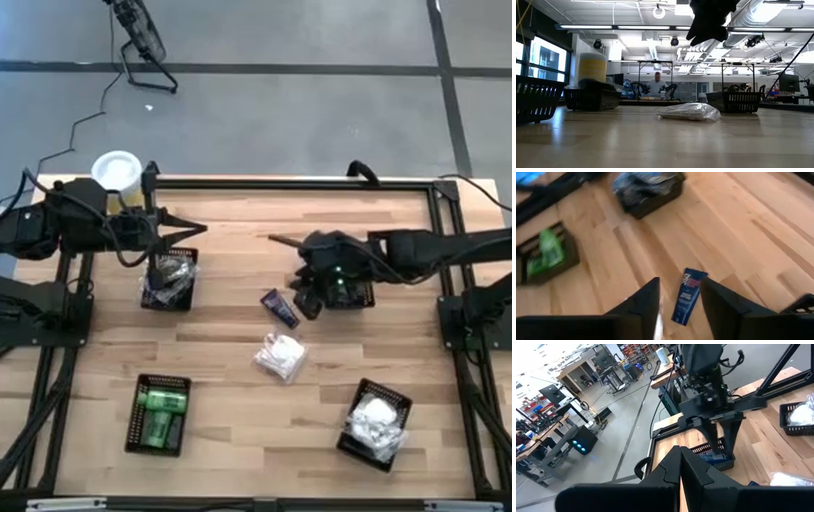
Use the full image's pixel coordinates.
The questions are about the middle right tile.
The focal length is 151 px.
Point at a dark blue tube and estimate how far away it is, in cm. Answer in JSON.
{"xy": [688, 296], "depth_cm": 26.6}
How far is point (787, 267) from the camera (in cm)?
26.4
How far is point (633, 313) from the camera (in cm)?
5.8
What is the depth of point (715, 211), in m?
0.335
